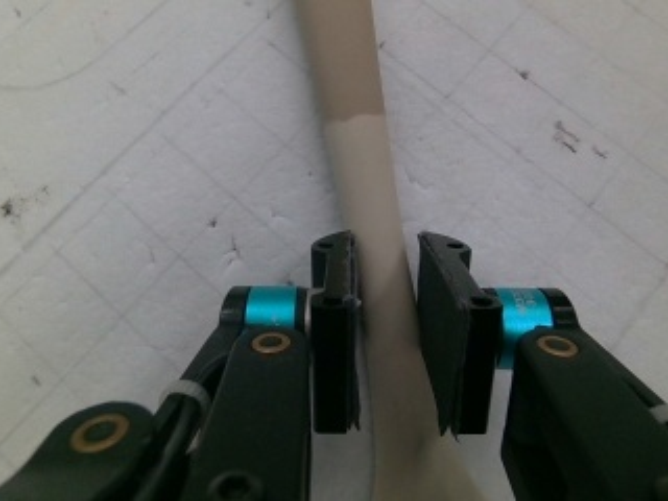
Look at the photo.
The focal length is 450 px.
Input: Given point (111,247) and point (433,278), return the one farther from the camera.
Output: It's point (111,247).
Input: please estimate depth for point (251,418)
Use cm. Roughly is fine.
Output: It's 5 cm away.
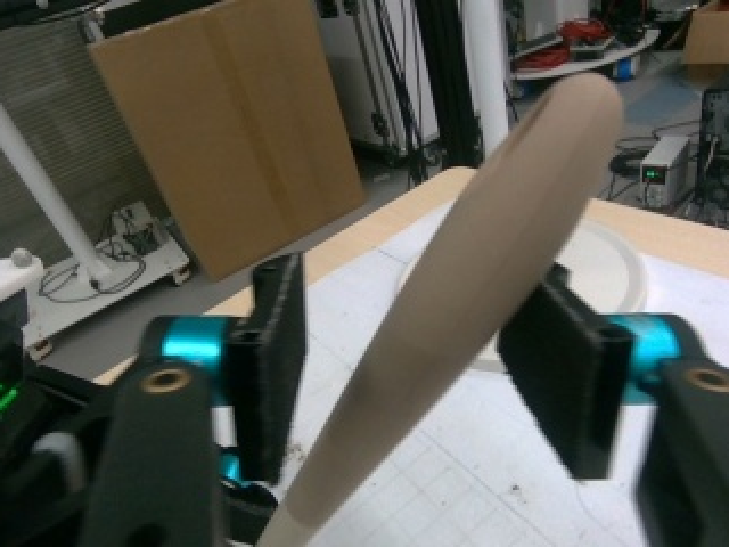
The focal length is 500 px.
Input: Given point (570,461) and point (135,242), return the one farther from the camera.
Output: It's point (135,242).
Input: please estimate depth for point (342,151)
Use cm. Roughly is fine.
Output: It's 198 cm away.
